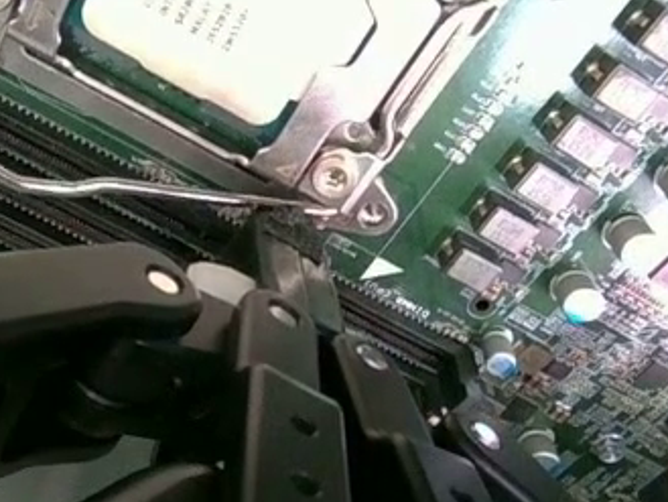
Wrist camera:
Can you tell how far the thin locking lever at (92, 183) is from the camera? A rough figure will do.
~153 millimeters
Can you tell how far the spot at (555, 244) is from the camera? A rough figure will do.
~167 millimeters
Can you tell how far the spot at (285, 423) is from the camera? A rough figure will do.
~90 millimeters
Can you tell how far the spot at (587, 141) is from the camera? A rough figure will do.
~150 millimeters
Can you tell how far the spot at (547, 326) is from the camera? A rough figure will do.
~179 millimeters
